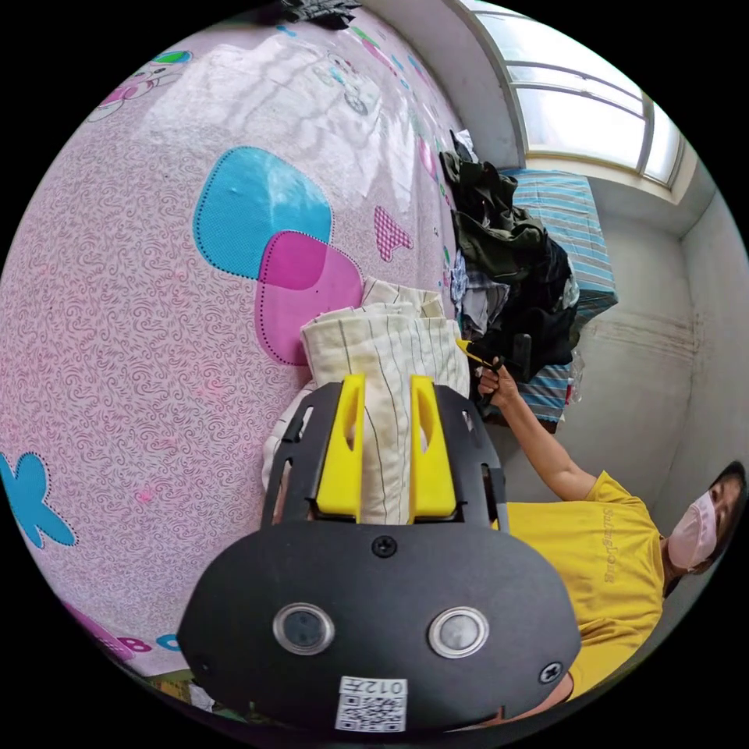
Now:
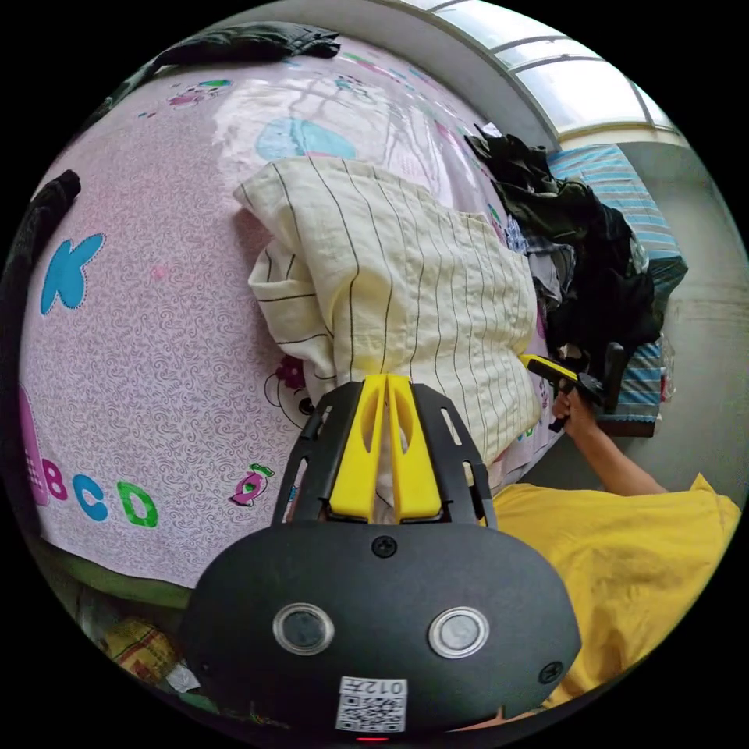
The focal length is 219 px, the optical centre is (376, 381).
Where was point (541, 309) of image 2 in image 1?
[466, 338]
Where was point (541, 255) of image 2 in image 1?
[478, 291]
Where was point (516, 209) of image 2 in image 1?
[466, 245]
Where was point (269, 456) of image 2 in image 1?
hidden
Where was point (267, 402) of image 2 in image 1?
hidden
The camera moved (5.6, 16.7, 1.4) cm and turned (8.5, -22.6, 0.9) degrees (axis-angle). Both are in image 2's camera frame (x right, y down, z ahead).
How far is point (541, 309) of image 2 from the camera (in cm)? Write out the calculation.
In image 1: (466, 338)
Lens distortion: too large to triangulate
Depth by eye ≈ 54.1 cm
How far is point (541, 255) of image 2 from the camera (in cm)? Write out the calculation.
In image 1: (478, 291)
Lens distortion: too large to triangulate
Depth by eye ≈ 49.1 cm
